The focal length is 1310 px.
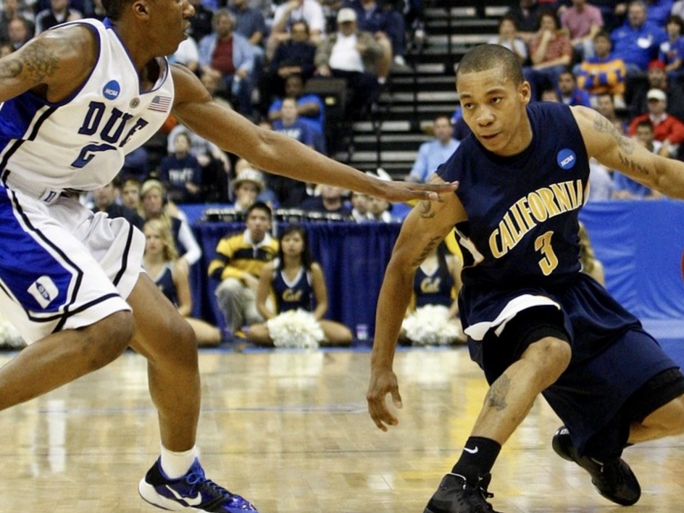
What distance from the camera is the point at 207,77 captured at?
15.0 m

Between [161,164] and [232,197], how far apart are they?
861mm

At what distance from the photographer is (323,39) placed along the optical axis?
52.1ft

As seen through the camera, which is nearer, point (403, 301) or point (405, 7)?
point (403, 301)

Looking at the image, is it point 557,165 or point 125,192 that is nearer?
point 557,165

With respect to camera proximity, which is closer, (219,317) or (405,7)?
(219,317)

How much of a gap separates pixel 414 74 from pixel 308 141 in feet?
11.4

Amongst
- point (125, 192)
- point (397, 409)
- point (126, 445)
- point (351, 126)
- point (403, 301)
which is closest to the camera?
point (403, 301)

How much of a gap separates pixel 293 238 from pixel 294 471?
20.3 feet

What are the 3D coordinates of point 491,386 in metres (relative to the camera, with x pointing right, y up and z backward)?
(0.50, -0.43, -4.35)

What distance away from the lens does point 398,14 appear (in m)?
16.3

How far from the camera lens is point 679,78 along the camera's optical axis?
15237 mm

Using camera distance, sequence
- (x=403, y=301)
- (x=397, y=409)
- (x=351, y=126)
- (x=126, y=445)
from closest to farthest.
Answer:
(x=403, y=301) < (x=126, y=445) < (x=397, y=409) < (x=351, y=126)

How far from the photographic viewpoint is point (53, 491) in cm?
493

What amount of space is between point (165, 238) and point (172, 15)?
286 inches

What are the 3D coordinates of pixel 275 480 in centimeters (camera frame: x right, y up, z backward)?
(-26, -88, -513)

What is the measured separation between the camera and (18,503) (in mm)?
4697

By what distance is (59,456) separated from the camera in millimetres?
5750

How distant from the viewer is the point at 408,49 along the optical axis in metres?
17.3

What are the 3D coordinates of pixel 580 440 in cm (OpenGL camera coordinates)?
(84, -65, -460)

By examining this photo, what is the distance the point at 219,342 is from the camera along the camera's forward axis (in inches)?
460

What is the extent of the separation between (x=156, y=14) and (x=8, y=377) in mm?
1215

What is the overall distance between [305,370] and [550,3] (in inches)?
335
